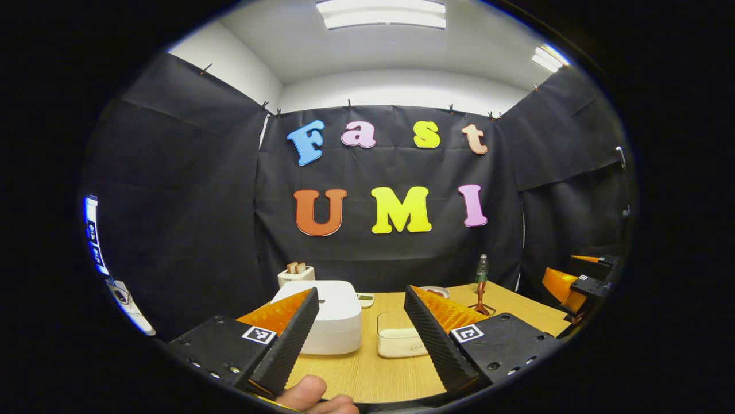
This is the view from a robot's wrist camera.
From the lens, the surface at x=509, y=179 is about 97 cm away.
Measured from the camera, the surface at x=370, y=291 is 95 cm away.
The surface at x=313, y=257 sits 96 cm from the camera.
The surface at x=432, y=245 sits 98 cm from the camera.
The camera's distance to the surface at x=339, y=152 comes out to 107 cm.
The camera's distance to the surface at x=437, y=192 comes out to 104 cm.
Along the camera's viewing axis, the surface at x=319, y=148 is 106 cm out.
